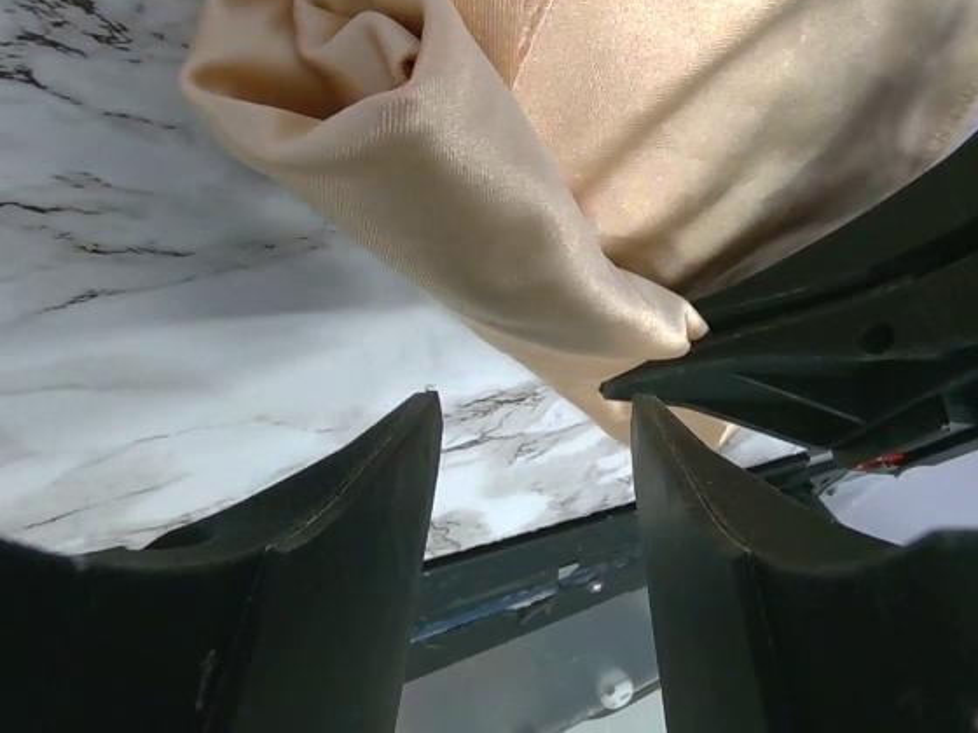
Where's the cloth at 580,109 relative to the claw, left or right? Right
How far ahead of your fingertips is the cloth at 580,109, counting only the way the gripper faces? Answer in millimeters. 51 millimeters
